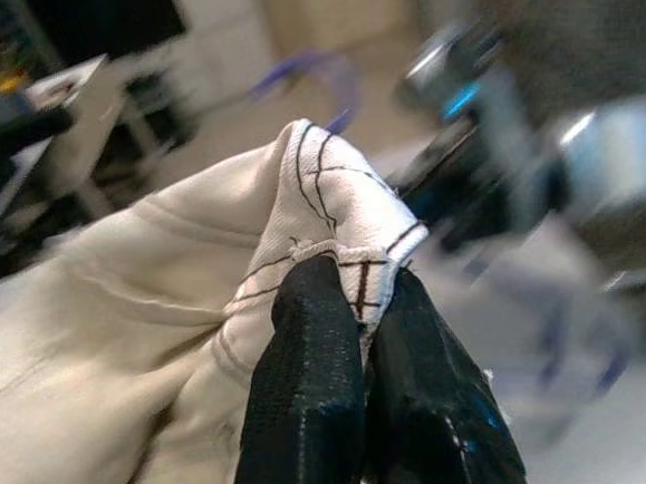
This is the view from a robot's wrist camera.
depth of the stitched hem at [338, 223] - 3.4 inches
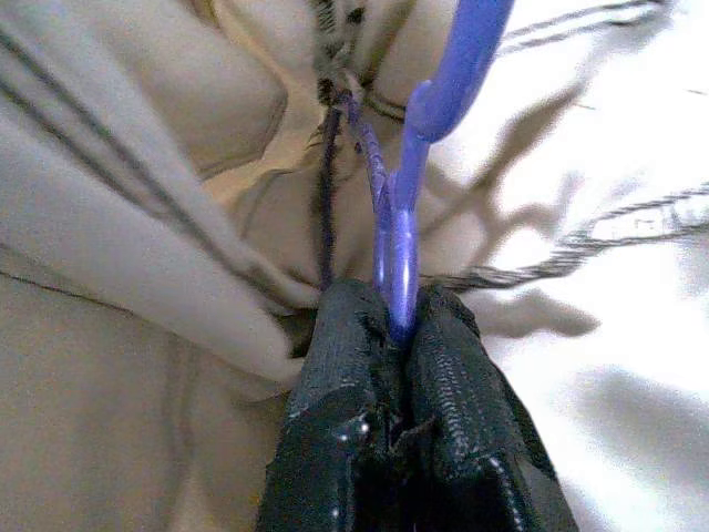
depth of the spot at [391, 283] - 3.2 inches
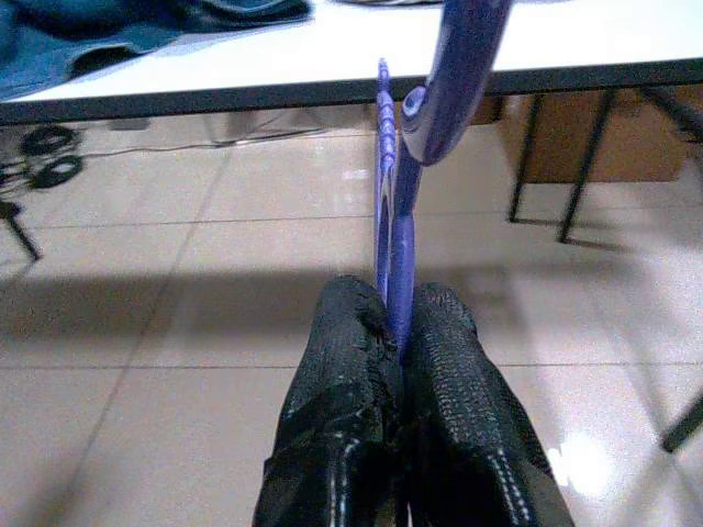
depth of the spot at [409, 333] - 3.0 inches
